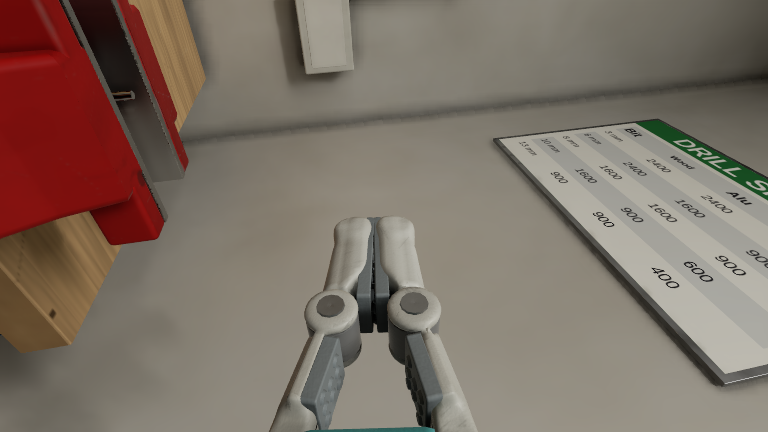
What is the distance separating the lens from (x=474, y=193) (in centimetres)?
75.1

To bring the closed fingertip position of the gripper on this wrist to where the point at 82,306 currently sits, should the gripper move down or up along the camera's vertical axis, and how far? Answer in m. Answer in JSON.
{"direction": "down", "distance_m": 0.068}

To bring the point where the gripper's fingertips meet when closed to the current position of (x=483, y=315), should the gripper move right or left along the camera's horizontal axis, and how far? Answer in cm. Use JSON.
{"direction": "right", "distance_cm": 13.7}

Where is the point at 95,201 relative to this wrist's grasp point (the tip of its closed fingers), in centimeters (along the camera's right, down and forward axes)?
(-14.4, -2.0, 7.8)

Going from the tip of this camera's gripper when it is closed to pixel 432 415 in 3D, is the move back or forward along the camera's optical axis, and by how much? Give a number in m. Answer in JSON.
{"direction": "back", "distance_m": 0.043}

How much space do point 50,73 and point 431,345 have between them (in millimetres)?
190

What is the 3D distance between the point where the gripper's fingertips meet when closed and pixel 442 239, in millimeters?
538

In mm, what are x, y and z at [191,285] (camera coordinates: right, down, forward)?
(-288, 104, 581)

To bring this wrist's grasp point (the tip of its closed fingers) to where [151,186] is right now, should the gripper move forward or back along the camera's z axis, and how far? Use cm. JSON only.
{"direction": "forward", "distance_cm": 11.3}

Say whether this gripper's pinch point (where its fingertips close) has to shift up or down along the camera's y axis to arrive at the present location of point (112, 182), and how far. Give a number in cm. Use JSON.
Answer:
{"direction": "up", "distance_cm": 2.9}

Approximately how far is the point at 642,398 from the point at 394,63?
0.821 meters

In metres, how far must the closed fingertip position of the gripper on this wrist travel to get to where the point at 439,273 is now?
0.481

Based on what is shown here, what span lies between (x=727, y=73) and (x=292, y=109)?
4.208 ft

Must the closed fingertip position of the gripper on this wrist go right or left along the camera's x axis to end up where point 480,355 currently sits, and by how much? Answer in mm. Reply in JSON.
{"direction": "right", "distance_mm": 121}

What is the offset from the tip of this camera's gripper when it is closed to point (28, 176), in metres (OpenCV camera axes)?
(-0.160, -0.031, 0.059)

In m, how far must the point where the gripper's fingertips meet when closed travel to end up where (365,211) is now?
0.596

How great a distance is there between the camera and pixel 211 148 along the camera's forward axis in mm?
930

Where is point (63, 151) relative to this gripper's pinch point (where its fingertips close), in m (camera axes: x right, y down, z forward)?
(-0.145, -0.042, 0.060)

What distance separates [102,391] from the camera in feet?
1.484

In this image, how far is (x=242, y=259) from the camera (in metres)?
0.622
